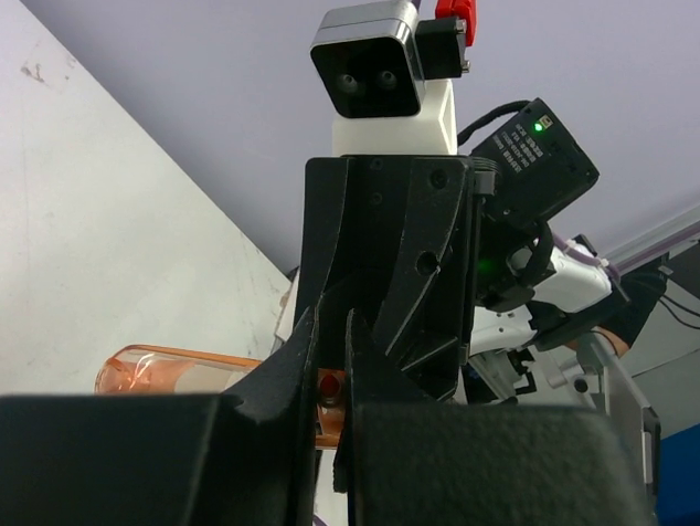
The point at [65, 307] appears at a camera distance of 39.0 cm.
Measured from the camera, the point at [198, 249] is 59.1 cm away.
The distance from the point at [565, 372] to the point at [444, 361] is 74.3 cm.
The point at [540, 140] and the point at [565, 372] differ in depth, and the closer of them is the point at [540, 140].
